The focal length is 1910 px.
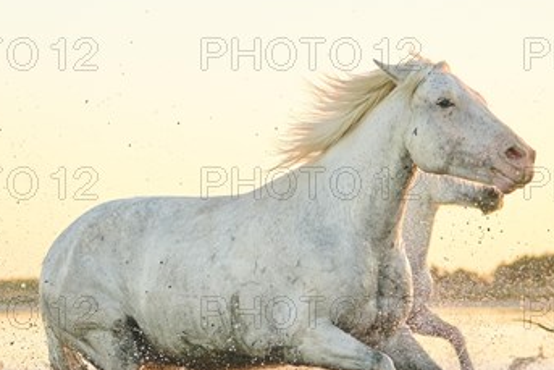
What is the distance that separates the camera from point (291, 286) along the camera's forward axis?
9.75 m

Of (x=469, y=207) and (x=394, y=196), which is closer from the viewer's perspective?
(x=394, y=196)

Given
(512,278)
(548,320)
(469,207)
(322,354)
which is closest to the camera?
(322,354)

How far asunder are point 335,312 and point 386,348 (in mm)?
566

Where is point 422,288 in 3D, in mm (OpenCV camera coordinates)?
(1174, 835, 15418)

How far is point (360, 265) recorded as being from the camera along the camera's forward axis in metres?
9.70

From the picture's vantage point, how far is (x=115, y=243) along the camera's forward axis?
10786 millimetres

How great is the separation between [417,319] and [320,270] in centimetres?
580

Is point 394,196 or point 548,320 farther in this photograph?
point 548,320

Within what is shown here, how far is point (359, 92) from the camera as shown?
1018cm

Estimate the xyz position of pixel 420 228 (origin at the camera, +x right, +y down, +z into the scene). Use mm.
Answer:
(1139, 345, 15133)

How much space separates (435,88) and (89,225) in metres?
2.36

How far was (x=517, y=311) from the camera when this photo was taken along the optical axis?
46.4m

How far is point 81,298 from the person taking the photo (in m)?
10.9

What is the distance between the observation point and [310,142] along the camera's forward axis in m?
10.3

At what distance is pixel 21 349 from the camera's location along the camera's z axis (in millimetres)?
27054

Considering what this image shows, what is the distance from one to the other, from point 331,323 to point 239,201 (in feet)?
3.57

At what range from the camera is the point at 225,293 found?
32.9ft

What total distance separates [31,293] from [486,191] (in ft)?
15.1

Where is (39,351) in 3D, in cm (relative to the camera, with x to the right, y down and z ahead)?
(-339, 238, 2744)

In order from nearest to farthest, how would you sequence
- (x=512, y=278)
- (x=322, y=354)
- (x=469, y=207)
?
(x=322, y=354)
(x=469, y=207)
(x=512, y=278)

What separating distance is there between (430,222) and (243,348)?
538 cm

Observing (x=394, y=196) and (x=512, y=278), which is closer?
(x=394, y=196)
